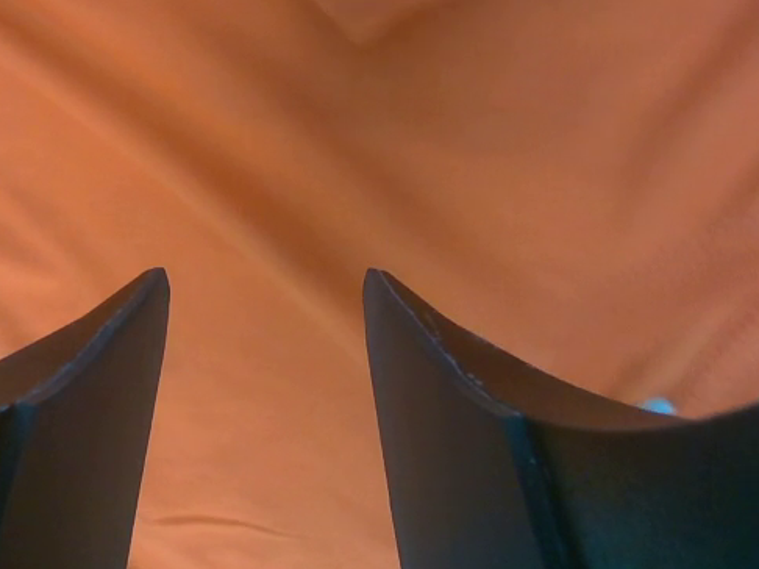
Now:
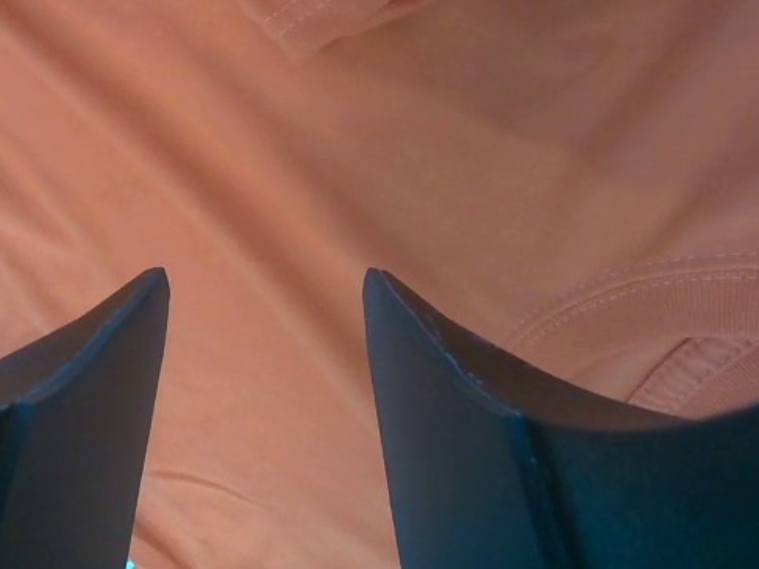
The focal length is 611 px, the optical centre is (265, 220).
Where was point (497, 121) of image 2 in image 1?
[567, 91]
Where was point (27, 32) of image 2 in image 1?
out of view
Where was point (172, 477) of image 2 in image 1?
[182, 521]
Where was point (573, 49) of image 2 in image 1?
[647, 12]
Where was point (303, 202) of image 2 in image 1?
[348, 194]
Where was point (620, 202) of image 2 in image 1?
[694, 163]
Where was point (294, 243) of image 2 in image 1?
[336, 240]
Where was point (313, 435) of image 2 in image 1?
[356, 448]
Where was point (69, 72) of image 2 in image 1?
[54, 69]
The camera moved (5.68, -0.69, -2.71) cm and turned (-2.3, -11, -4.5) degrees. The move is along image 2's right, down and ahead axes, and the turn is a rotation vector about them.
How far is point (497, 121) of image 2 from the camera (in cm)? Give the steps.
Same point in image 1: (567, 91)
Lens distortion: small
Corrected for the turn = (567, 91) rotated by (2.3, 11, 4.5) degrees = (747, 79)
Disparity in x = 747 - 497 = 250 px
Pixels from centre = 747 - 265 = 482 px
Depth = (focal length · move right - pixels from centre · move ahead) / disparity = (611 · 5.68 - 482 · (-2.71)) / 250 = (3470.48 - (-1306.22)) / 250 = 4776.7 / 250 = 19.1 cm
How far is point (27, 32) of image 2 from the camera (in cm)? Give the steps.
Same point in image 1: out of view, so can't triangulate
Depth by eye ≈ 27.5 cm
